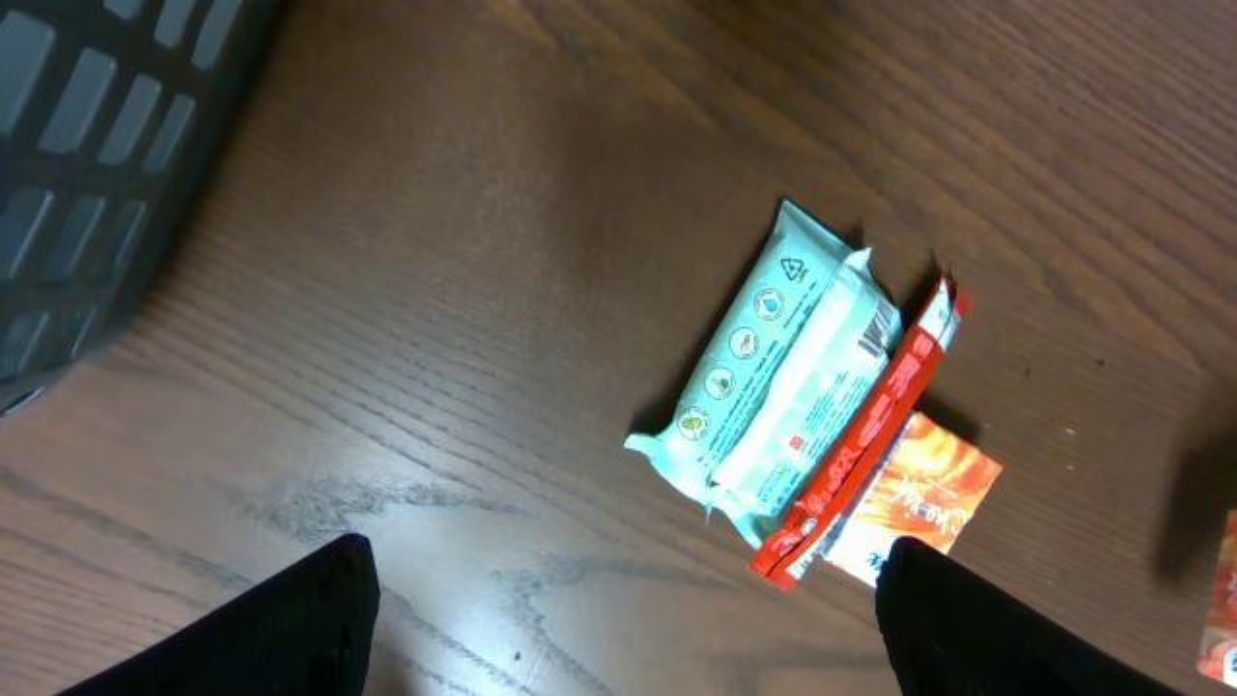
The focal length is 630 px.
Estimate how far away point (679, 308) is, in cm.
27.0
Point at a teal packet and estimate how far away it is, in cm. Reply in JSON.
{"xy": [793, 364], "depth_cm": 25.3}
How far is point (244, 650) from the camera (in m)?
0.065
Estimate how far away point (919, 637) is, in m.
0.084
